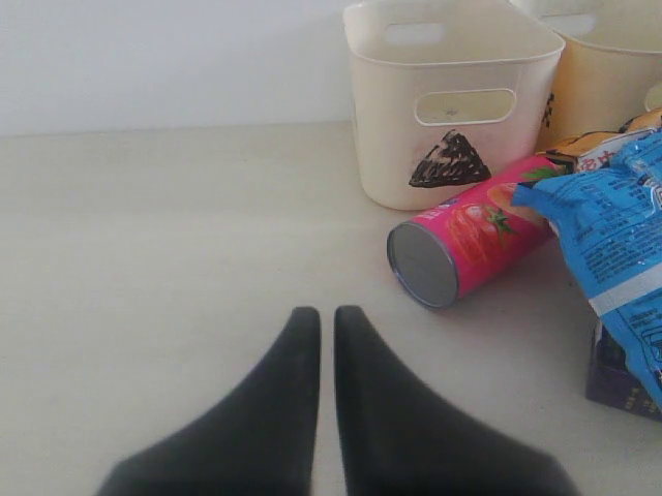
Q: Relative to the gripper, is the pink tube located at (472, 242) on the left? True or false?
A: False.
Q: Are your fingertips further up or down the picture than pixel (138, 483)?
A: Up.
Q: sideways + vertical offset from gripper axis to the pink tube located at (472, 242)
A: Right 9.6 cm and down 6.1 cm.
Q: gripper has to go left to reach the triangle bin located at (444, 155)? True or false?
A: False.
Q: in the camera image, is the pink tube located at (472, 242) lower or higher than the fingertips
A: Higher.
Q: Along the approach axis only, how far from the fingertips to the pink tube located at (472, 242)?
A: 22.1 cm.
